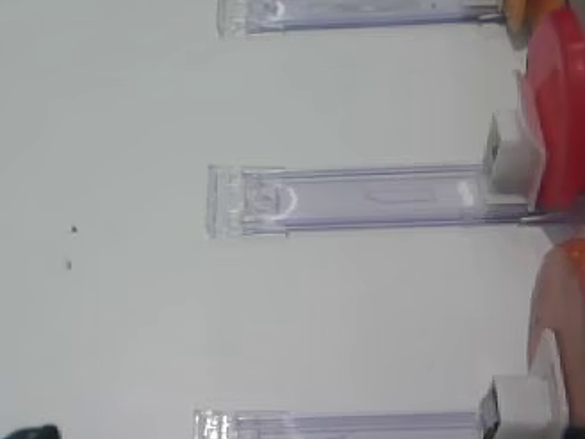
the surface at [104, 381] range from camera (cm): 35
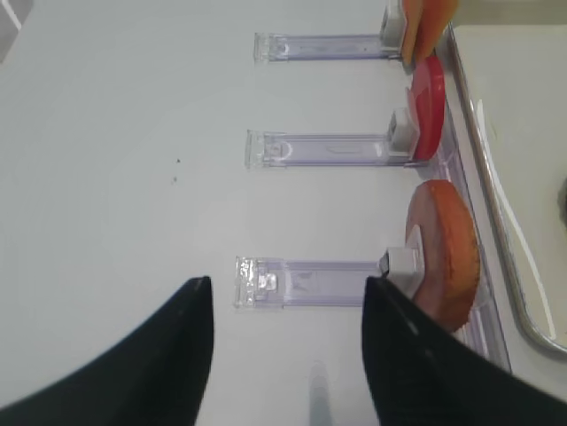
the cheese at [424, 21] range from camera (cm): 40
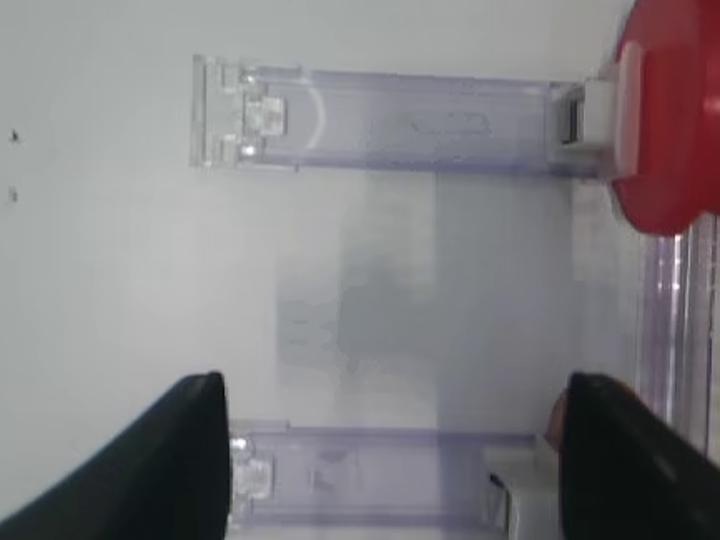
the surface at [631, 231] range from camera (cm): 30
